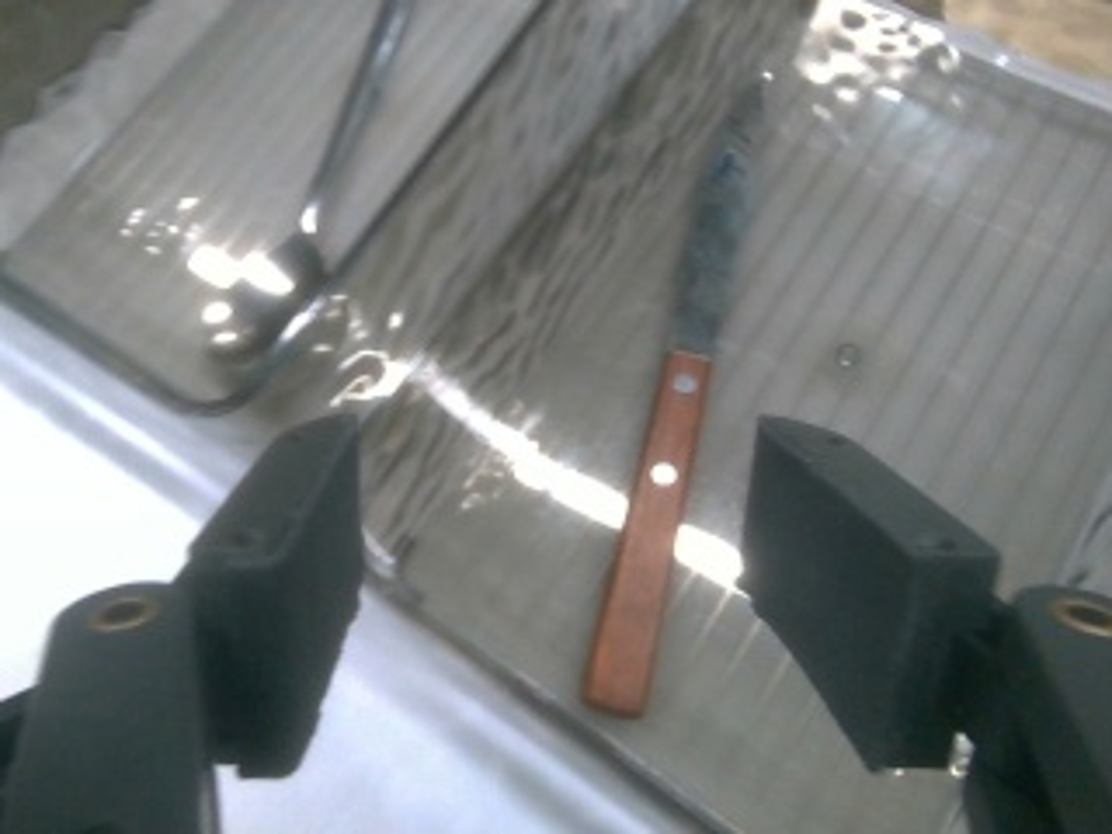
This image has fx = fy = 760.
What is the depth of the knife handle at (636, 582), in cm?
20.6
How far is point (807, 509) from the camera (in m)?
0.085
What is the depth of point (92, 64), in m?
0.254
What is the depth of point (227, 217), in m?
0.255
